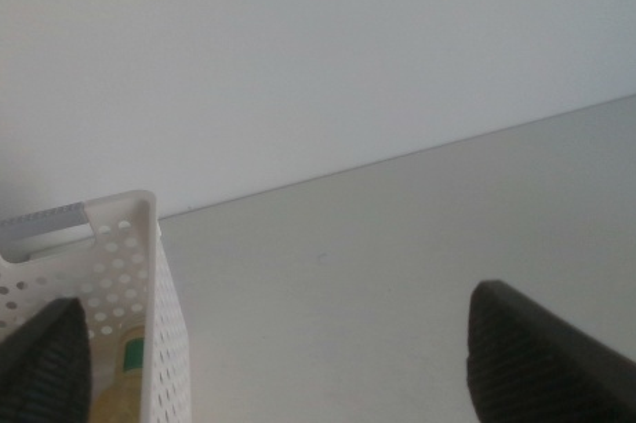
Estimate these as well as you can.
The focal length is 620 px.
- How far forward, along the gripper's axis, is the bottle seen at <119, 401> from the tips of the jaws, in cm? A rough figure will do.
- Estimated 24 centimeters.
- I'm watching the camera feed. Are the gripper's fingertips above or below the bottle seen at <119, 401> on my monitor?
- In the picture, the gripper's fingertips are above the bottle seen at <119, 401>.
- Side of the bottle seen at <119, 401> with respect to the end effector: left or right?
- Left, no doubt.
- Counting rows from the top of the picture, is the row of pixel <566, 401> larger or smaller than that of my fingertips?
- The row number is larger for pixel <566, 401>.
